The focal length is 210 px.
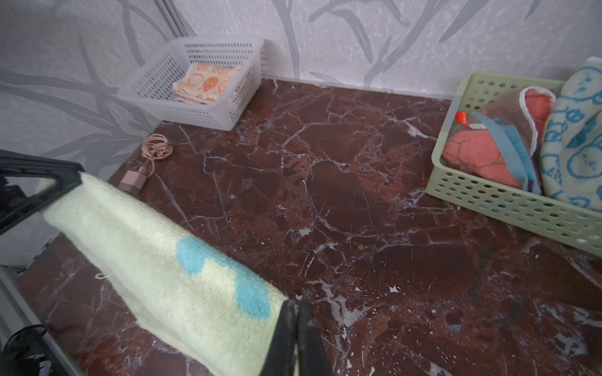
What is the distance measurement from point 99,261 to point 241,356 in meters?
0.141

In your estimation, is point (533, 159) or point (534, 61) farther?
point (534, 61)

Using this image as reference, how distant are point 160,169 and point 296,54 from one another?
1.495 feet

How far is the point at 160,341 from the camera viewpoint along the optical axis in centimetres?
34.0

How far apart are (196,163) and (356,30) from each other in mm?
466

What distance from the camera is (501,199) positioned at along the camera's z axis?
0.285m

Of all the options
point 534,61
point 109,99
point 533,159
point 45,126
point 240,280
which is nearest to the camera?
point 240,280

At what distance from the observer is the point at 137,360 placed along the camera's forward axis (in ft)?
1.091

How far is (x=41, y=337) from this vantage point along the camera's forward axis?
0.377 m

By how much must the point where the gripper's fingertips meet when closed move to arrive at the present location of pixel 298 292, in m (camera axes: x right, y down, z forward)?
(0.009, 0.100, 0.238)

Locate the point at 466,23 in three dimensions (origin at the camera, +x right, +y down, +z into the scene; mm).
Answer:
(313, -280, 382)

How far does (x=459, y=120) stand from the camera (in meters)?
0.340

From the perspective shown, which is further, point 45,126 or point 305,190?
point 45,126

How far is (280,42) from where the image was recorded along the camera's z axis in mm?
571

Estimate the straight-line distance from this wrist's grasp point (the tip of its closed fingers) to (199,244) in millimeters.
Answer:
87

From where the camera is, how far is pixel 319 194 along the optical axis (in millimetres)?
409

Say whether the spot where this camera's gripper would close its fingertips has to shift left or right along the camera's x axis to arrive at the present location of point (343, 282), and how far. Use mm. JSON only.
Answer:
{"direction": "right", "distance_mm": 79}

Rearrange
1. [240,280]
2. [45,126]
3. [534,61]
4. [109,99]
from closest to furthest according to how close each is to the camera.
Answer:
[240,280] → [534,61] → [45,126] → [109,99]

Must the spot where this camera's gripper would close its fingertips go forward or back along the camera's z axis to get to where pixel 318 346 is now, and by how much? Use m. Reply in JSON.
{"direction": "back", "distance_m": 0.026}

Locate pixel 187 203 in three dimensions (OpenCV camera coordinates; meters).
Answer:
(-0.232, 0.029, 0.467)

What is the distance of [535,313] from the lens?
26.4 centimetres

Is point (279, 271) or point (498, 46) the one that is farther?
point (498, 46)

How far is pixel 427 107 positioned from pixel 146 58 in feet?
2.543

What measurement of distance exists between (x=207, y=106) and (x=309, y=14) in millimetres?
308

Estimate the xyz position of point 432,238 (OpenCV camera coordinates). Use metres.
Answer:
(0.216, 0.071, 0.329)

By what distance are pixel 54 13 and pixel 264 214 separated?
0.625m

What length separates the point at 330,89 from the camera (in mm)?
551
